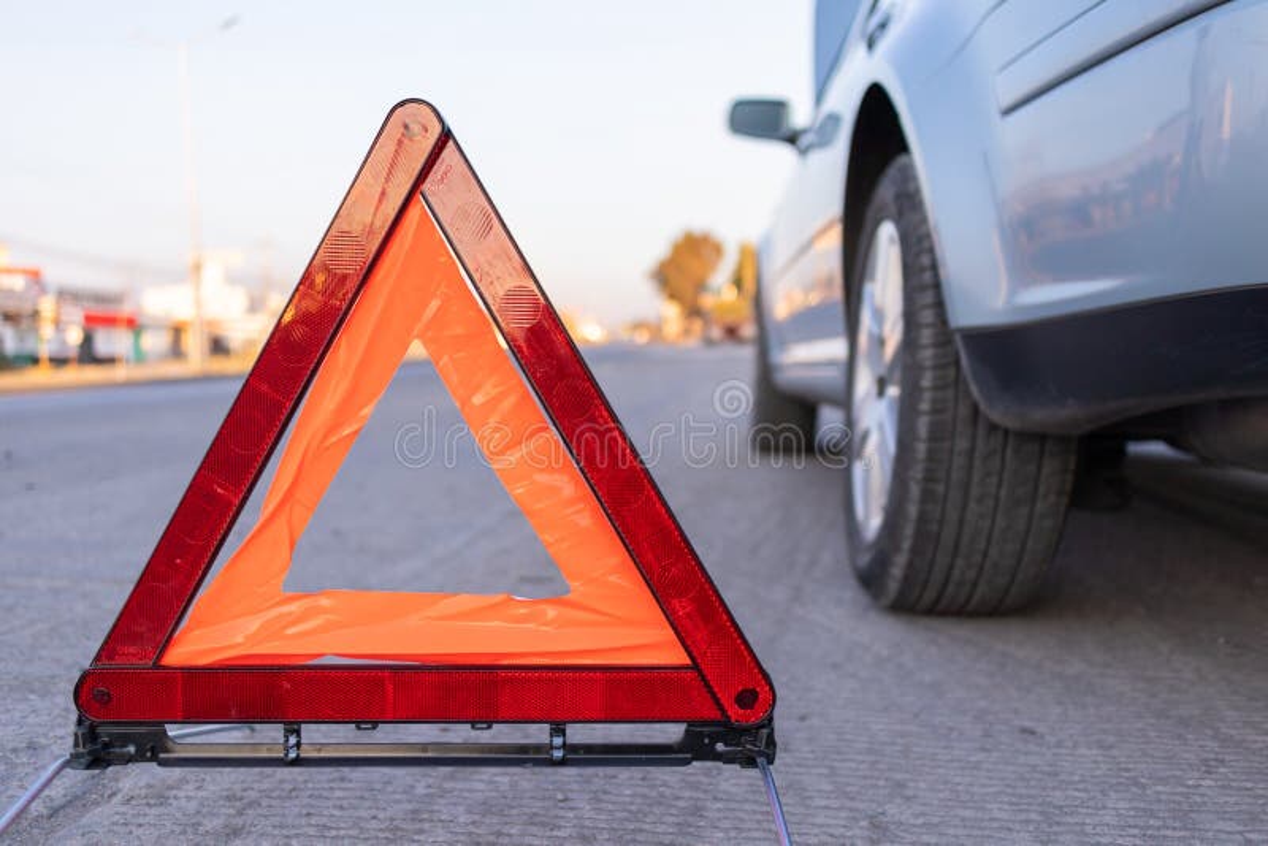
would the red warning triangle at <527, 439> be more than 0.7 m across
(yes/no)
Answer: No
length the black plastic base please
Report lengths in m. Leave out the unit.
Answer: 0.465
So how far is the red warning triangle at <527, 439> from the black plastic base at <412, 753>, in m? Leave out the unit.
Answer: 0.224
